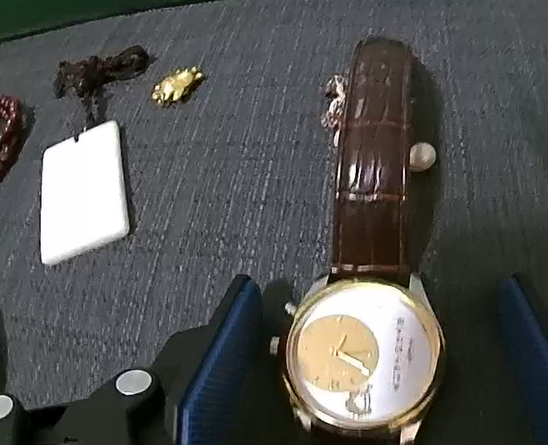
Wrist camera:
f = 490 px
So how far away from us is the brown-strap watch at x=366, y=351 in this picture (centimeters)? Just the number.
10.5
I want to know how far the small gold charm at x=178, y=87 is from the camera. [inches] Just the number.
7.5
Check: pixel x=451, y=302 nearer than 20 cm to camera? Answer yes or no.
Yes
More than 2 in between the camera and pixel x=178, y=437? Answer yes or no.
Yes
